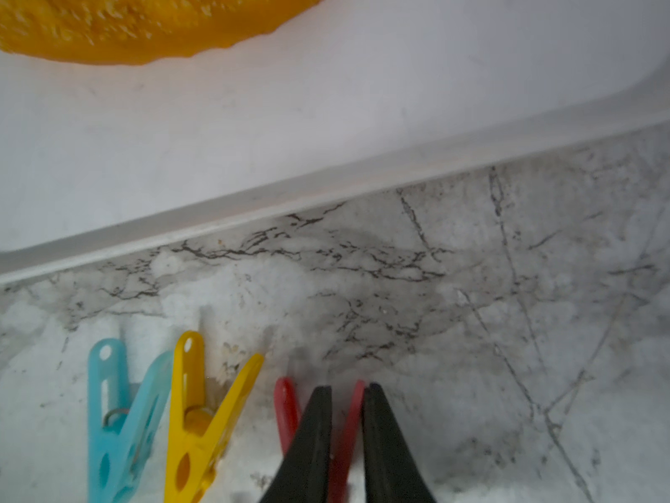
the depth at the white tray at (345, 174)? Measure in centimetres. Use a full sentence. Measured from the camera, the white tray at (345, 174) is 9.9 centimetres away.
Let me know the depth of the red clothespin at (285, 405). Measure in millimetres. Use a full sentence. The z-distance from the camera to the red clothespin at (285, 405) is 100 millimetres.
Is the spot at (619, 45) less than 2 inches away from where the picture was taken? No
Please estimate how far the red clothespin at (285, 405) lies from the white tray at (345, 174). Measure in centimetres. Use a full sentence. Between the red clothespin at (285, 405) and the white tray at (345, 174), the distance is 7.8 centimetres.
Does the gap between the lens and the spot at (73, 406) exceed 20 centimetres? No
